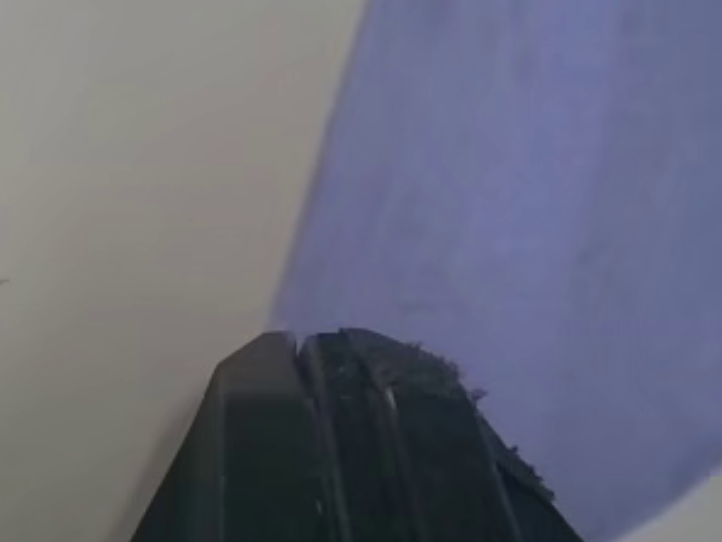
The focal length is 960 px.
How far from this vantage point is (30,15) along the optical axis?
11.7 centimetres

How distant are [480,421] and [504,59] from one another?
0.064m

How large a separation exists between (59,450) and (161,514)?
0.078ft

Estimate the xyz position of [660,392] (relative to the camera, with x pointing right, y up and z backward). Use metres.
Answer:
(0.030, -0.012, -0.102)

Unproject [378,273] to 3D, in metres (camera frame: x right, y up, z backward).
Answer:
(0.002, 0.000, -0.106)

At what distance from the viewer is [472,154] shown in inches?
4.52

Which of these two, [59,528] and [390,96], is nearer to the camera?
[59,528]

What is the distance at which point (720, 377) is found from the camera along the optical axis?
103 mm

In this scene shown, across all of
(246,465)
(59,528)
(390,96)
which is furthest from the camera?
(390,96)

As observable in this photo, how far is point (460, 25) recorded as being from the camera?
0.409 ft

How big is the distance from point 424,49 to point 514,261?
0.031 metres

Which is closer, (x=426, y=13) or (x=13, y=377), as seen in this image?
(x=13, y=377)

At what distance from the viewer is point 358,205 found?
0.361ft

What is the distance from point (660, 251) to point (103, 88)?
68mm

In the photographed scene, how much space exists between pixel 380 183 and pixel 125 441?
0.041 metres

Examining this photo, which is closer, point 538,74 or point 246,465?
point 246,465

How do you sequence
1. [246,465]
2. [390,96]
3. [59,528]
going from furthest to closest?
[390,96], [59,528], [246,465]

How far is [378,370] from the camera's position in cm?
7.6

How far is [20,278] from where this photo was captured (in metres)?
0.102

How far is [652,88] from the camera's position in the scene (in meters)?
0.123

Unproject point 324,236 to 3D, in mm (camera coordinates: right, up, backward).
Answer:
(-4, 4, -109)

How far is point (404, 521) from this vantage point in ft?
0.206

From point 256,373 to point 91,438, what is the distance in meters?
0.028
